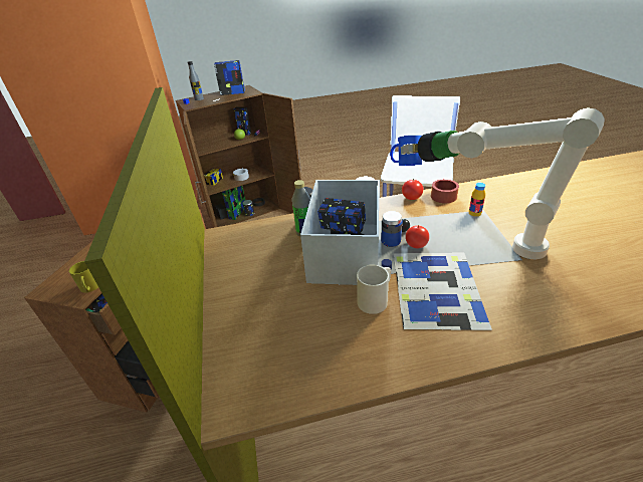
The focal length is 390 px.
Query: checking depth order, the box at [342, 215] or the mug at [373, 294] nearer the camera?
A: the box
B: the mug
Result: B: the mug
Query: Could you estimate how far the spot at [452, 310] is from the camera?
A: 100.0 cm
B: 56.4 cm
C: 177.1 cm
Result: A: 100.0 cm
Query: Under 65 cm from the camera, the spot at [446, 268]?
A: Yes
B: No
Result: B: No
